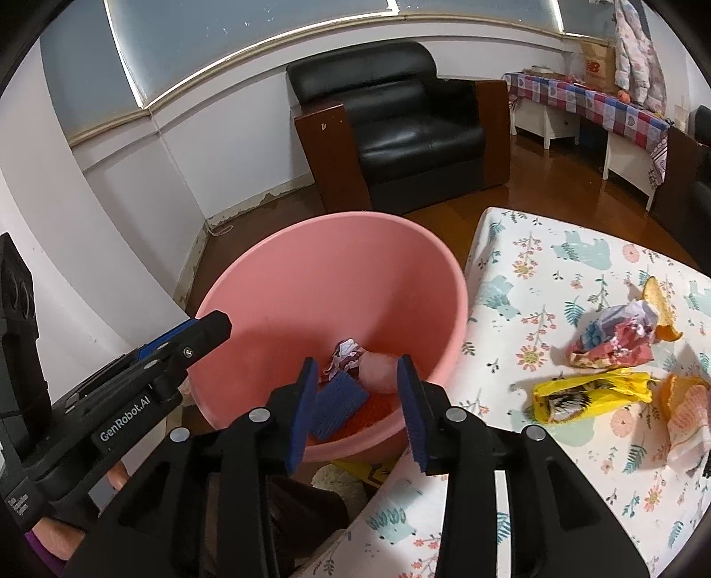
Input: Where along the depth axis is the spot at pixel (542, 367), counting from the camera? (Unit: cm)
Output: About 15.1cm.
Input: How far back from the lens is the spot at pixel (381, 432)? (Unit: cm)
Output: About 12.3cm.
Input: Say the depth of the spot at pixel (471, 132). (Unit: cm)
Output: About 91.3cm.
Input: how about the spot at pixel (473, 170), is it farther than 200cm from the camera
Output: No.
Input: How far is the spot at pixel (281, 366) from me, looking through this camera? (Unit: cm)
Output: About 31.2cm.
Input: Between the spot at pixel (339, 58) and the spot at pixel (510, 295), what's closest to the camera?
Output: The spot at pixel (510, 295).
